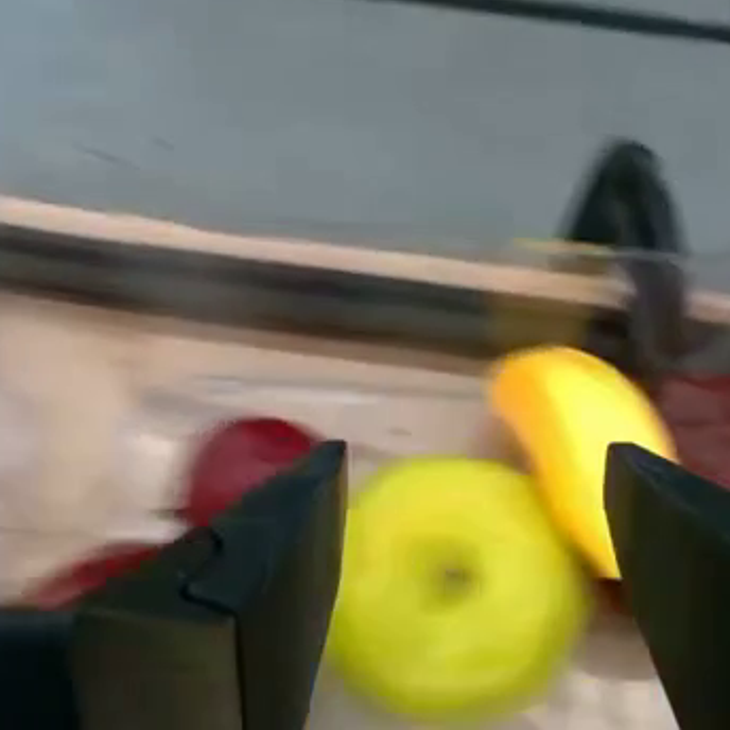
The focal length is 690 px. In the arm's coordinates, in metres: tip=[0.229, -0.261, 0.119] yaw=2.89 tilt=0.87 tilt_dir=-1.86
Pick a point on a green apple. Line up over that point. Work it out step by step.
Green apple: pixel (444, 582)
Spot straight below the gripper: (443, 556)
Offset right in the image ~ 0.000 m
Offset up in the image ~ -0.005 m
Image right, in the arm's axes = (cos(yaw), sin(yaw)) = (cos(2.89), sin(2.89)) = (-0.969, 0.249)
Image up, in the arm's axes = (-sin(yaw), cos(yaw)) = (-0.249, -0.969)
Move = offset right * image right + offset up * image up = 0.000 * (-0.969, 0.249) + (-0.005) * (-0.249, -0.969) = (0.001, 0.005) m
Goal = tip + move = (0.229, -0.261) + (0.001, 0.005) = (0.230, -0.256) m
Distance to move = sqrt(0.001**2 + 0.005**2) = 0.005 m
Lined up to begin with (within 0.02 m)? 0.005 < 0.02, so yes
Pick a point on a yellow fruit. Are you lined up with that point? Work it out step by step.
Yellow fruit: pixel (576, 444)
Spot straight below the gripper: (443, 556)
Offset right in the image ~ 0.033 m
Offset up in the image ~ 0.027 m
Image right, in the arm's axes = (cos(yaw), sin(yaw)) = (cos(2.89), sin(2.89)) = (-0.969, 0.249)
Image up, in the arm's axes = (-sin(yaw), cos(yaw)) = (-0.249, -0.969)
Move = offset right * image right + offset up * image up = 0.033 * (-0.969, 0.249) + 0.027 * (-0.249, -0.969) = (-0.039, -0.018) m
Goal = tip + move = (0.229, -0.261) + (-0.039, -0.018) = (0.190, -0.279) m
Distance to move = sqrt((-0.039)**2 + (-0.018)**2) = 0.043 m
Lined up (within 0.02 m)? 0.043 >= 0.02, so no
